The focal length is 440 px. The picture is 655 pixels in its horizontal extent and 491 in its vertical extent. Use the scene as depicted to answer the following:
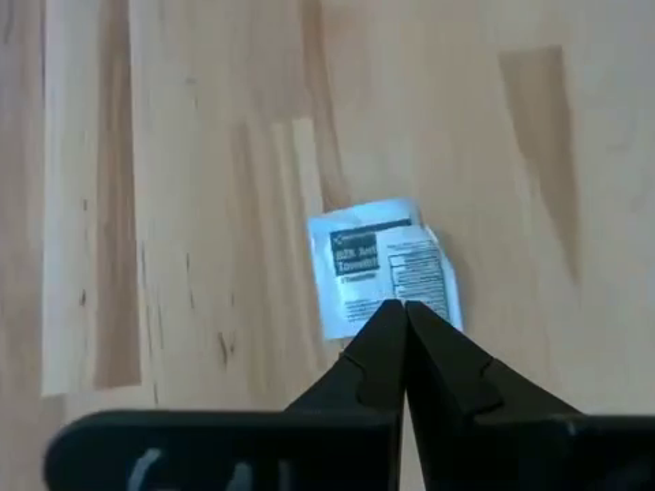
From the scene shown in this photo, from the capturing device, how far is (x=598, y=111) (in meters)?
0.195

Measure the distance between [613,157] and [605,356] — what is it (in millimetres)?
89

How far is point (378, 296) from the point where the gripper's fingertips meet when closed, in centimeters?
8.1

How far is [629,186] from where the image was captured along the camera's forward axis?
0.609 ft

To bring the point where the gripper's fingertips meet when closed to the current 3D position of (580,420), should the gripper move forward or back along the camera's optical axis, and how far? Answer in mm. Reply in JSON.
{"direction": "back", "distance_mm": 73}

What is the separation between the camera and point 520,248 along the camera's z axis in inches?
7.33

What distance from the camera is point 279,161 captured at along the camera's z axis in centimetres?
20.9

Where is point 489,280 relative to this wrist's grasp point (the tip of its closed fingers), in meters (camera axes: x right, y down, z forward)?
(0.049, -0.005, 0.077)

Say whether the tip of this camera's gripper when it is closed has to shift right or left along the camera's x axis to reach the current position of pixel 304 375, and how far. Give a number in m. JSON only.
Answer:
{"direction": "left", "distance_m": 0.030}

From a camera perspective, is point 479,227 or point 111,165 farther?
point 111,165

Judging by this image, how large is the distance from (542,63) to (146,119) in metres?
0.193

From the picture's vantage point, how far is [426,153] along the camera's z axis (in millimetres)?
201

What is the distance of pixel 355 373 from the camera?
6.9 cm

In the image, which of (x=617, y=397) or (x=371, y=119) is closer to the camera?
(x=617, y=397)

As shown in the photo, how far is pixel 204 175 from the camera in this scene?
0.212m

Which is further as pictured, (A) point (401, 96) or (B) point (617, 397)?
(A) point (401, 96)

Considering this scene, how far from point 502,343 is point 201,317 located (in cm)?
13.0

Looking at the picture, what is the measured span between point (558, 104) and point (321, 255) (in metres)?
0.132

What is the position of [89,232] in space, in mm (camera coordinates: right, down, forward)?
(-109, -6, 213)

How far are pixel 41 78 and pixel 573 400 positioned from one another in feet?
0.954

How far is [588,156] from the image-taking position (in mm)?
191

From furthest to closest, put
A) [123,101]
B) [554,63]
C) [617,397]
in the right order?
1. [123,101]
2. [554,63]
3. [617,397]

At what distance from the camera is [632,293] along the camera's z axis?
17.6 cm

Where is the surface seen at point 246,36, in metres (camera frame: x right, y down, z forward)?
(-0.040, -0.105, 0.226)

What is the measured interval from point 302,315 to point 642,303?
14.5 centimetres

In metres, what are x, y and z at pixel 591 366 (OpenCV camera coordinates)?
(0.109, 0.050, 0.172)

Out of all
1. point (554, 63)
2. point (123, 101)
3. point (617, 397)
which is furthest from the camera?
point (123, 101)
